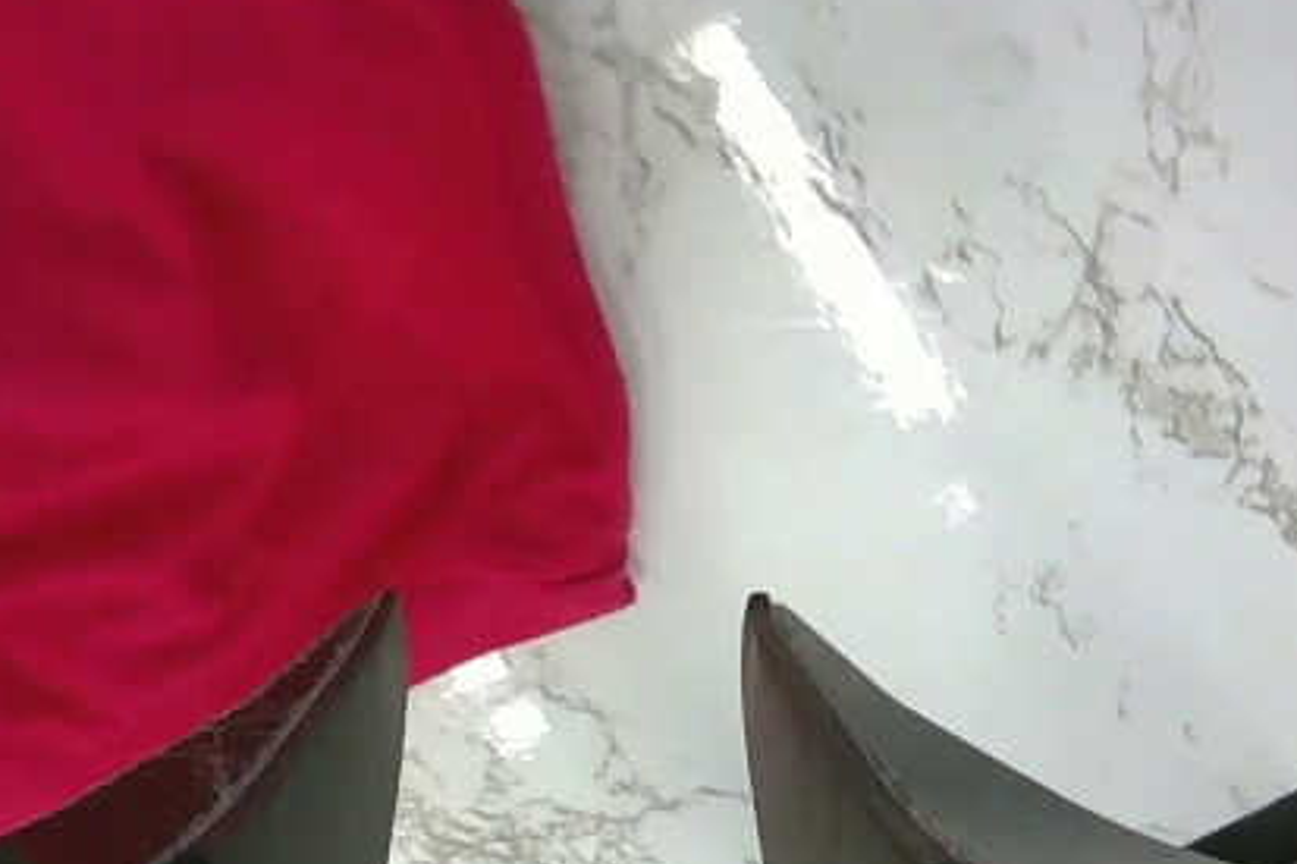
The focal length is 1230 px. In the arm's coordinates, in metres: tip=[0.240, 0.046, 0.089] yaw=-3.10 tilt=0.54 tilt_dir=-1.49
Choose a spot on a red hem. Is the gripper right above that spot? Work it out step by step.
Red hem: pixel (610, 592)
Going straight down, the gripper lands at: (581, 455)
Offset right in the image ≈ 0.005 m
Offset up in the image ≈ -0.028 m
Image right, in the arm's axes = (cos(yaw), sin(yaw)) = (cos(-3.10), sin(-3.10)) = (-0.999, -0.042)
Image up, in the arm's axes = (-sin(yaw), cos(yaw)) = (0.042, -0.999)
Move = offset right × image right + offset up × image up = 0.005 × (-0.999, -0.042) + (-0.028) × (0.042, -0.999) = (-0.006, 0.028) m
New position = tip + move = (0.240, 0.046) + (-0.006, 0.028) = (0.234, 0.074) m
Length of the move = √((-0.006)² + 0.028²) = 0.029 m
Lined up (within 0.02 m)? 0.029 ≥ 0.02, so no
